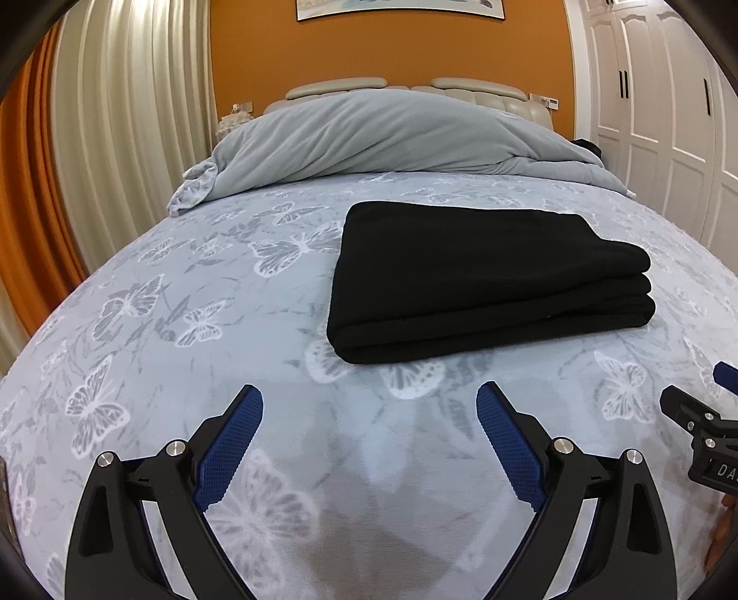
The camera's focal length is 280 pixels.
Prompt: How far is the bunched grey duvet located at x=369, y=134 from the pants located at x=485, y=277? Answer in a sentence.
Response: In the real scene, the bunched grey duvet located at x=369, y=134 and the pants located at x=485, y=277 are separated by 68.9 cm, point to point.

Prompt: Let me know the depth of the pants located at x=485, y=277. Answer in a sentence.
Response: The range from the camera to the pants located at x=485, y=277 is 19.1 cm.

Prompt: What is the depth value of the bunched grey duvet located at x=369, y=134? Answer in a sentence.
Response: The bunched grey duvet located at x=369, y=134 sits 69.1 cm from the camera.

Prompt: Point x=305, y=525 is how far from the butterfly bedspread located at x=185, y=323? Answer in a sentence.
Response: As the crow flies, the butterfly bedspread located at x=185, y=323 to point x=305, y=525 is 22.8 cm.

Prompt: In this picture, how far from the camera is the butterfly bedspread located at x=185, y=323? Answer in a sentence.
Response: The butterfly bedspread located at x=185, y=323 is at a depth of 24.7 cm.

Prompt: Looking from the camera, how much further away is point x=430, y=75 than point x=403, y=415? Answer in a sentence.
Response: Along the depth axis, point x=430, y=75 lies beyond point x=403, y=415 by 118.7 cm.

